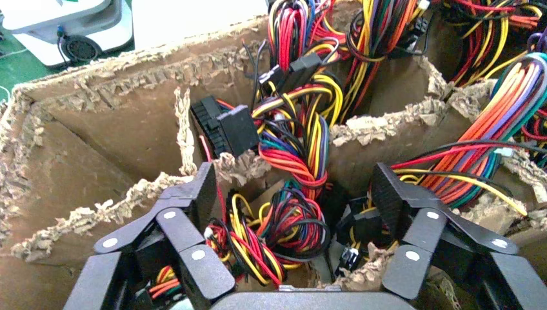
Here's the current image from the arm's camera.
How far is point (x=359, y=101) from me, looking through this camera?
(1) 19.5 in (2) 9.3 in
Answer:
2
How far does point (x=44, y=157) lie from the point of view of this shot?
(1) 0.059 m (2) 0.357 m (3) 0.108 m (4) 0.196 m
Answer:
4
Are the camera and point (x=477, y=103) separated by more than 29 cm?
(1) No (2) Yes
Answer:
1
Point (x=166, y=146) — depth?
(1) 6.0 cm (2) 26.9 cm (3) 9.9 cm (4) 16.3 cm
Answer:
2
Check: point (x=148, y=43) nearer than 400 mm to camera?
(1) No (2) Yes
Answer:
1
